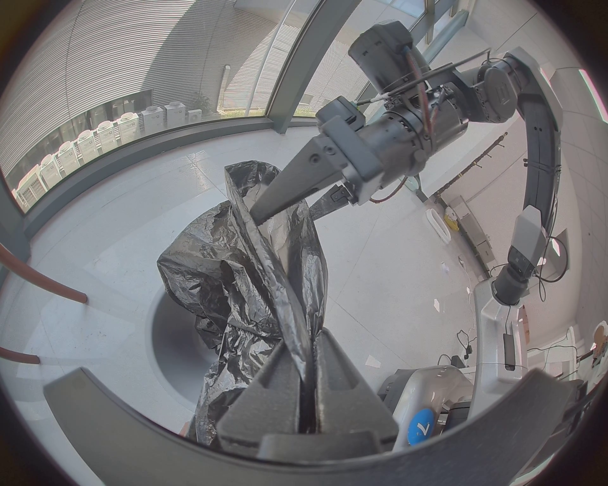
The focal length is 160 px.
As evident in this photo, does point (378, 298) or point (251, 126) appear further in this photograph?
point (251, 126)

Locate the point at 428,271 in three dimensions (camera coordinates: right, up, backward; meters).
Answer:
(0.907, -0.203, -1.010)

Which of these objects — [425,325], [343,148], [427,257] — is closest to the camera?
[343,148]

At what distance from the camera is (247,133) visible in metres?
0.84

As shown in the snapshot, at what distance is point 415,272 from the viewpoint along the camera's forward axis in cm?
90.8

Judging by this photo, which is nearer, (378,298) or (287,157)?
(378,298)

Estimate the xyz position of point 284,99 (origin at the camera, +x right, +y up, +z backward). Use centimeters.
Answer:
(-11.7, 90.4, -82.5)

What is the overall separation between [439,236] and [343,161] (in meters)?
2.10

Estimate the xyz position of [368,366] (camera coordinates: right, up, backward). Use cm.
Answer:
(23.3, -44.2, -48.3)

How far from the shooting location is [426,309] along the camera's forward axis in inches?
31.12

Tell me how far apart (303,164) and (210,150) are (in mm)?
788

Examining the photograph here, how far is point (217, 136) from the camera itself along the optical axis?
2.273 feet

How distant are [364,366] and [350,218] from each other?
0.68 m

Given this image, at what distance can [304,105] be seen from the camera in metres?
1.14

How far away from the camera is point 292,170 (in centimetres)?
11.6

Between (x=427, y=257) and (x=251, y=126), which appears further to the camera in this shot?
(x=427, y=257)

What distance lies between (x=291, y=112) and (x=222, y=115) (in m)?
0.44

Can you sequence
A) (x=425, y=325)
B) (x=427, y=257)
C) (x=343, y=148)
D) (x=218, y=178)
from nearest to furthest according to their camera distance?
(x=343, y=148) → (x=218, y=178) → (x=425, y=325) → (x=427, y=257)

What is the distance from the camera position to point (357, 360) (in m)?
0.48

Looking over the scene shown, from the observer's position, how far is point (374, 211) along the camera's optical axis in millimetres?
1025

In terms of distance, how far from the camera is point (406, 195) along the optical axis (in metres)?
1.60

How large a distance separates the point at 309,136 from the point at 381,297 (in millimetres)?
1246

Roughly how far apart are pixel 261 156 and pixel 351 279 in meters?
0.74
